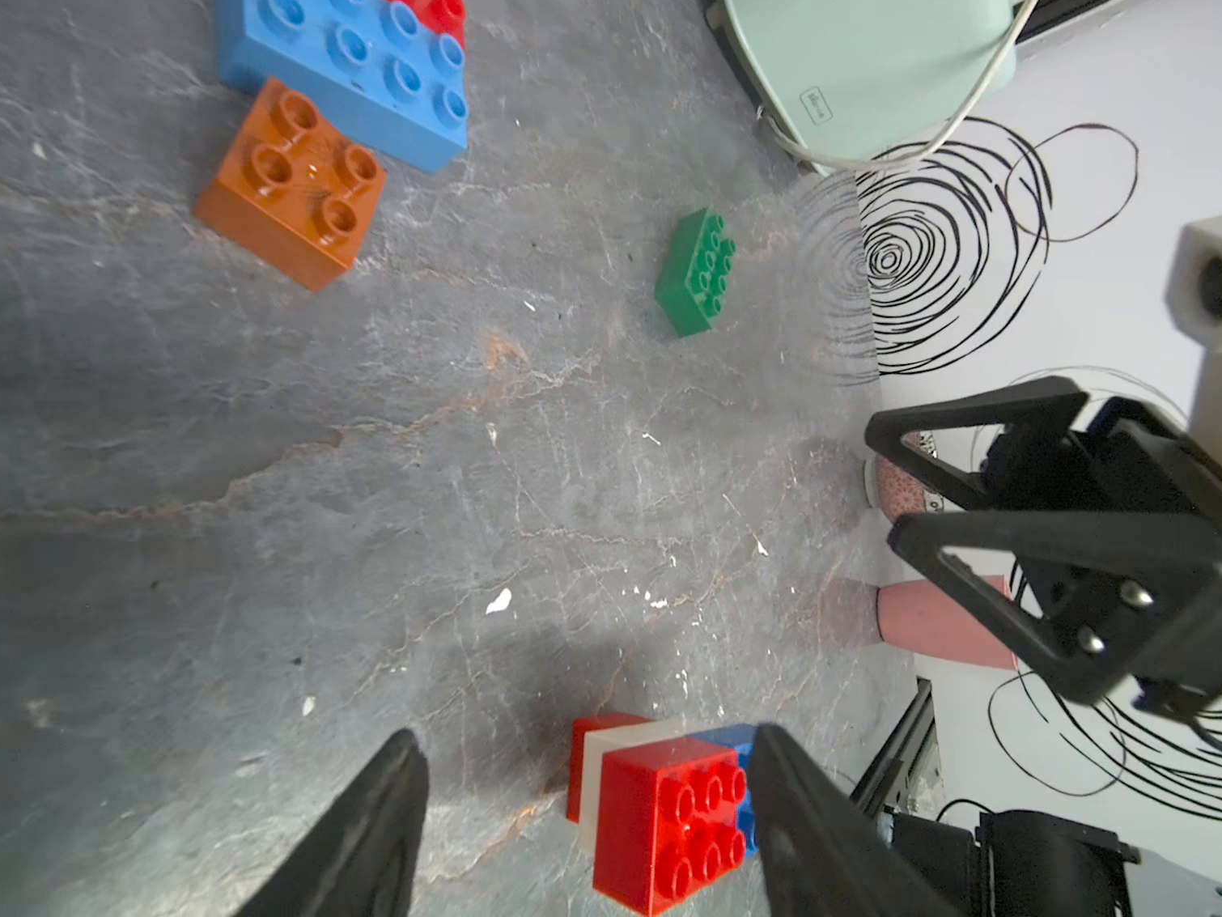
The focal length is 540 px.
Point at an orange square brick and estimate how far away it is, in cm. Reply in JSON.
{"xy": [291, 200], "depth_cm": 12.8}
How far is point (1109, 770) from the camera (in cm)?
57.0
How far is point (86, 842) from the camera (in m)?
0.102
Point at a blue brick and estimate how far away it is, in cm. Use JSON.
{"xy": [312, 31], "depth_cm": 13.8}
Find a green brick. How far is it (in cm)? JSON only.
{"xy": [690, 287], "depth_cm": 28.0}
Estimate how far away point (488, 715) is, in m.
0.174
